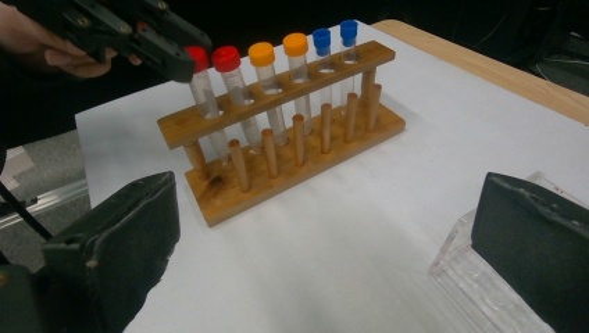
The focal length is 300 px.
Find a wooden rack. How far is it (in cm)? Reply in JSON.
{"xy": [232, 185], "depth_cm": 29.2}
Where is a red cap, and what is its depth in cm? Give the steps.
Position in the image: (225, 54)
Opposite edges: (213, 58), (239, 58)
Span in pixels = 239 - 213 = 26 px
Physical span: about 2.0 cm
Distance from the camera = focal length * physical span / span in pixels = 300 * 2.0 / 26 = 23.1 cm
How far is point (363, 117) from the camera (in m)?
0.347
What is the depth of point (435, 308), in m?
0.217
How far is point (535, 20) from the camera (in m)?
1.285
